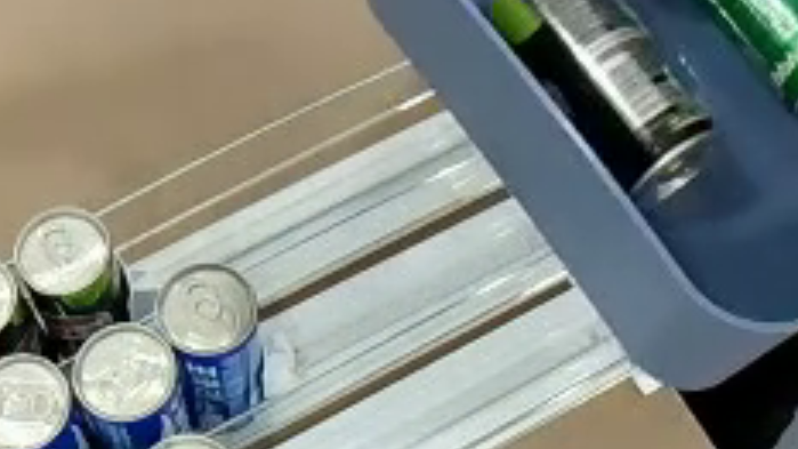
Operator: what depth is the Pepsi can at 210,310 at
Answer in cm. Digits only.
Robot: 61.7
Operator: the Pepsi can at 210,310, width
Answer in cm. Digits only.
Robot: 4.5
